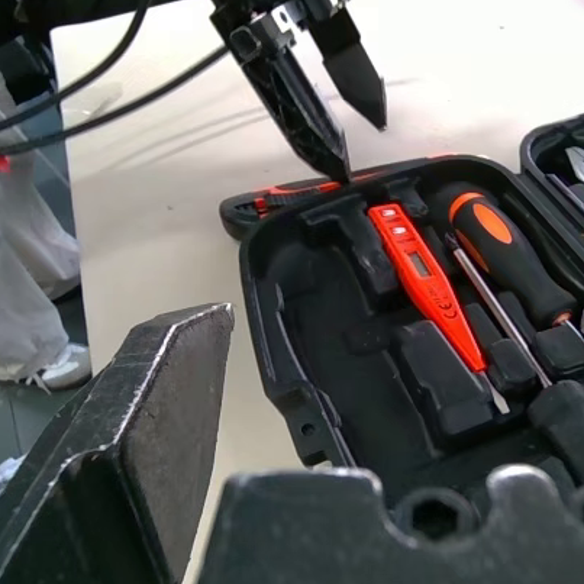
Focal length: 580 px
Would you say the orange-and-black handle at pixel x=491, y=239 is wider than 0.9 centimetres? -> yes
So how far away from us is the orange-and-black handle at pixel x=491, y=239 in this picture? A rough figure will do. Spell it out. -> twenty-five centimetres
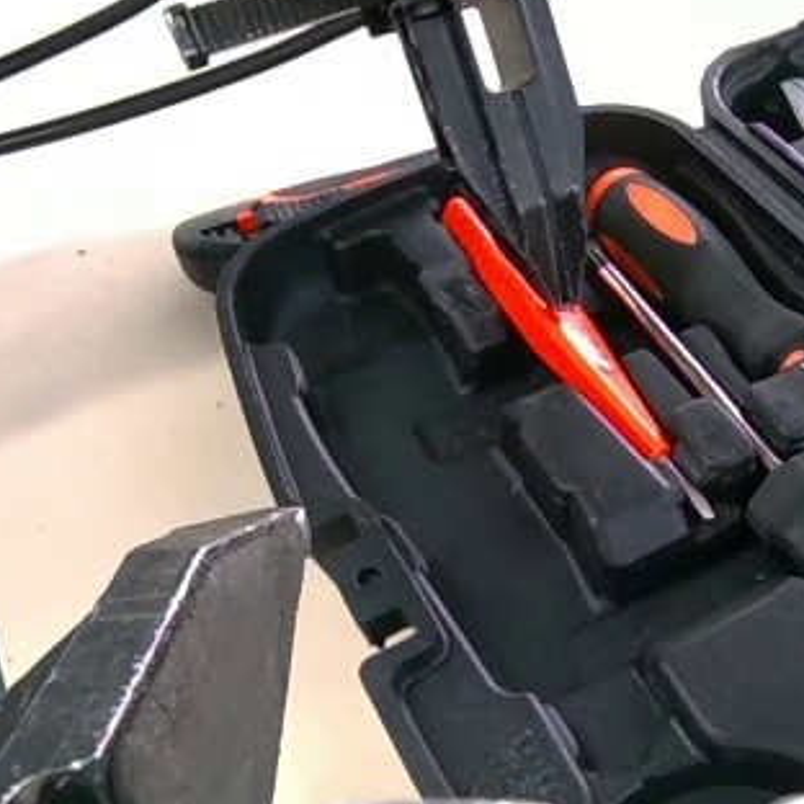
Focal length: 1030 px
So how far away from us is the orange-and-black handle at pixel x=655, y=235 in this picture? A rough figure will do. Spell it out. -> twenty-five centimetres
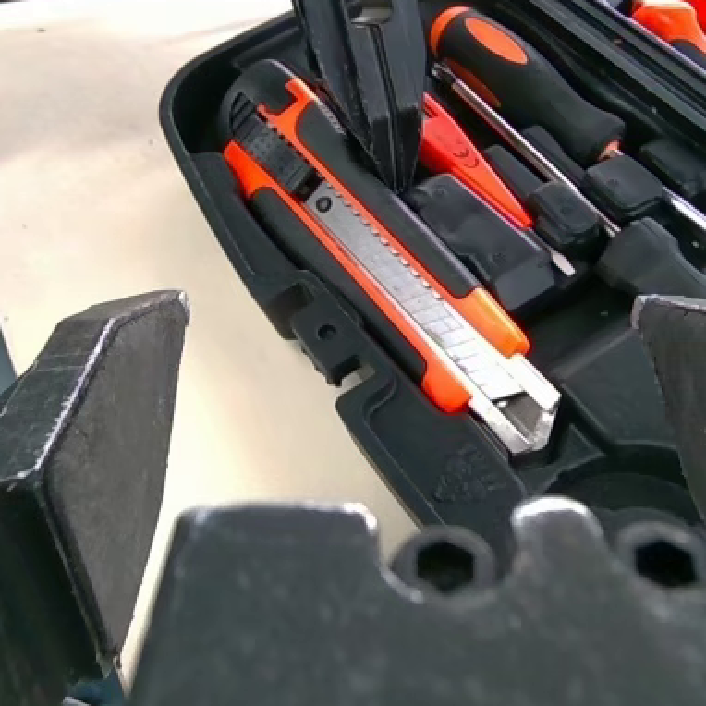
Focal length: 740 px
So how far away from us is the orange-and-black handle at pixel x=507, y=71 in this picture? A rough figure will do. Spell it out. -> twenty-three centimetres
